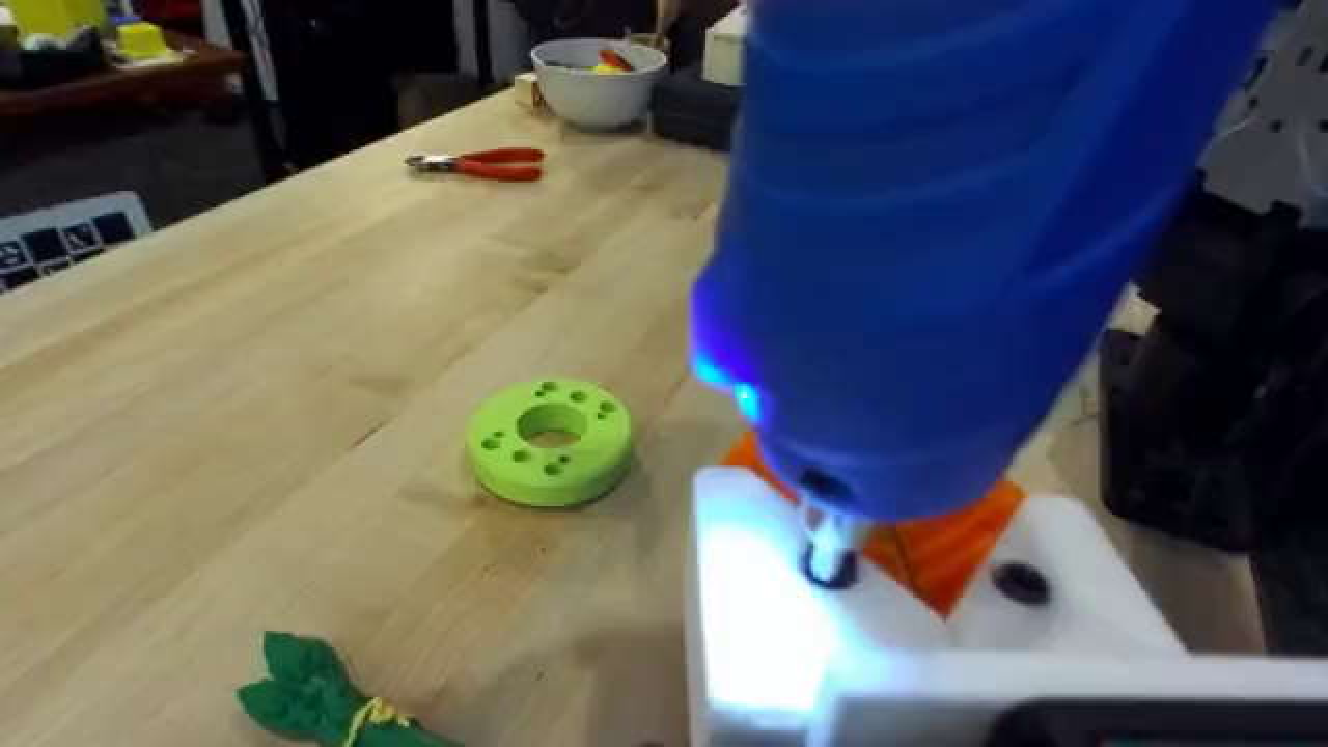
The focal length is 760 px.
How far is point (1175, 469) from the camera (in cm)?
41.0
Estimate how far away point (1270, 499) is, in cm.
38.2
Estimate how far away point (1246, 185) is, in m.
0.332
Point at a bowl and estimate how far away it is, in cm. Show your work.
Position in the image: (602, 102)
Edges: (540, 83), (652, 83)
Size in pixels = 652 - 540 = 112 px
Real size: about 12.2 cm
Depth = focal length * real size / size in pixels = 760 * 12.2 / 112 = 82.8 cm
